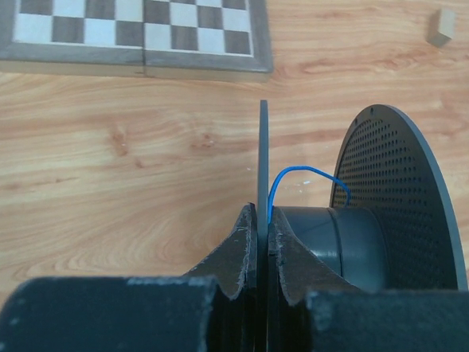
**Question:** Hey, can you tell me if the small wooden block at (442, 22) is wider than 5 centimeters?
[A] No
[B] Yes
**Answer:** A

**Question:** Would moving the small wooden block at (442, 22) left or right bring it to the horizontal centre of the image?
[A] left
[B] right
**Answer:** A

